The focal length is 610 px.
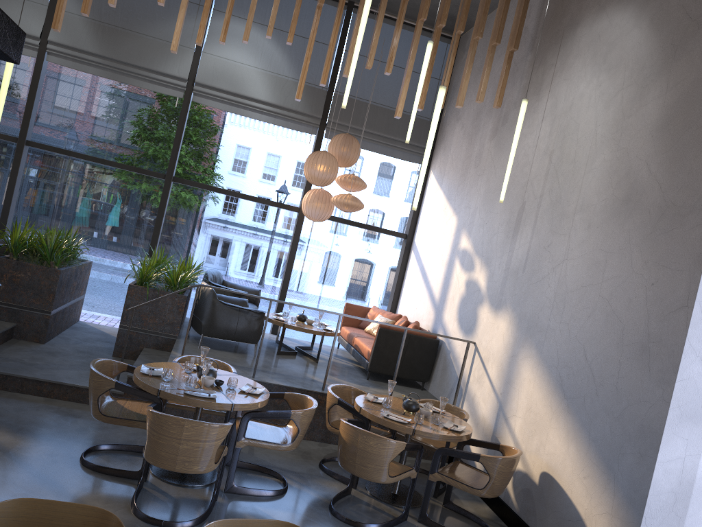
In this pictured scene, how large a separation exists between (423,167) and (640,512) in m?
2.88

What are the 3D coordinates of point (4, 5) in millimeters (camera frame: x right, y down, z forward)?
(-4844, -3598, 8498)

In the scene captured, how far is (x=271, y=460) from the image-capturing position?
566 cm

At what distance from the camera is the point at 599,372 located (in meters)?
4.71

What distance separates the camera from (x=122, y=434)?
17.9ft

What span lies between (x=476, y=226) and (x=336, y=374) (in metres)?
2.55

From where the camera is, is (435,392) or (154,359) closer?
(154,359)

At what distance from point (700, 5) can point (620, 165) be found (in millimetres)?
1273

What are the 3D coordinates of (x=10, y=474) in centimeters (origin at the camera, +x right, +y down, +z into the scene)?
(-237, 147, 424)

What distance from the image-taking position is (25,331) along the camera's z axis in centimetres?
713

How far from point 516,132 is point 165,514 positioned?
4451 mm

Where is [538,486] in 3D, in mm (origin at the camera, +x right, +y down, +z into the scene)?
(1584, 1880, 5137)

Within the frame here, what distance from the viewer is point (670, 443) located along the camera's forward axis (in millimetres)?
3977

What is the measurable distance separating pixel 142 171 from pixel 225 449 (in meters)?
5.77

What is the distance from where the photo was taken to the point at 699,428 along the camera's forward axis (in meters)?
4.01

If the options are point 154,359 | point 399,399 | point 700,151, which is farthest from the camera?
point 154,359

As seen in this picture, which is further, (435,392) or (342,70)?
(342,70)

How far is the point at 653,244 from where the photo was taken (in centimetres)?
444

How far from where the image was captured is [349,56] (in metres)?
6.76

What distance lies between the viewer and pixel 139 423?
460 cm

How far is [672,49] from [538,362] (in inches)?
111

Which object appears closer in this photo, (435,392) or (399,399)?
(399,399)

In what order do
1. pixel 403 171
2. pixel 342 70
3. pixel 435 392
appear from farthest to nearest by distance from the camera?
pixel 403 171 → pixel 342 70 → pixel 435 392
